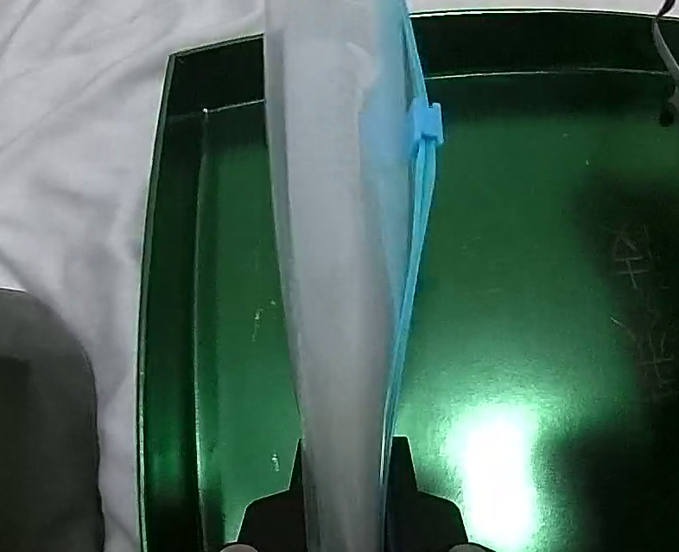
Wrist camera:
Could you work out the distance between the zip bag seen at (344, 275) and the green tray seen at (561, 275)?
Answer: Approximately 0.083 m.
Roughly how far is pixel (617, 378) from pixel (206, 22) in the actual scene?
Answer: 0.215 m
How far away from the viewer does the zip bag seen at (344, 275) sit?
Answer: Approximately 0.113 m.
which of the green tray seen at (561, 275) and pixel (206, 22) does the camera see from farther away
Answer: That's pixel (206, 22).
